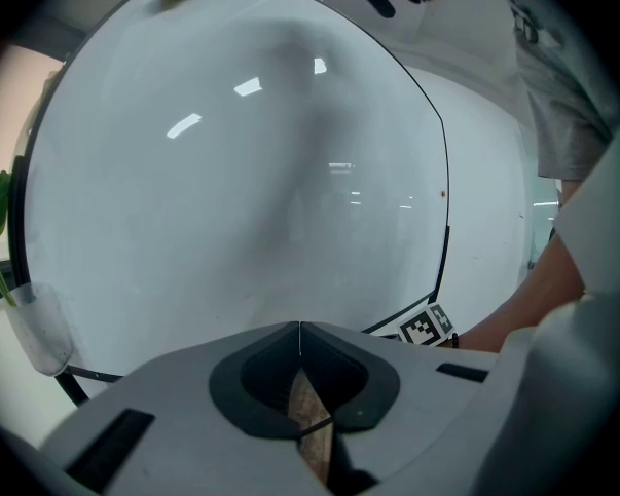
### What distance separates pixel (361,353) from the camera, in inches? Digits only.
2.5

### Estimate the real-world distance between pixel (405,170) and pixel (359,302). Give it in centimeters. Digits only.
33.9

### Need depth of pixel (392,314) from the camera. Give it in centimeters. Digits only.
41.5

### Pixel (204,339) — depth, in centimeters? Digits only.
16.5

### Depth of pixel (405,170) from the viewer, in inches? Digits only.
13.1

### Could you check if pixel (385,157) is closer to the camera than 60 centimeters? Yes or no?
Yes

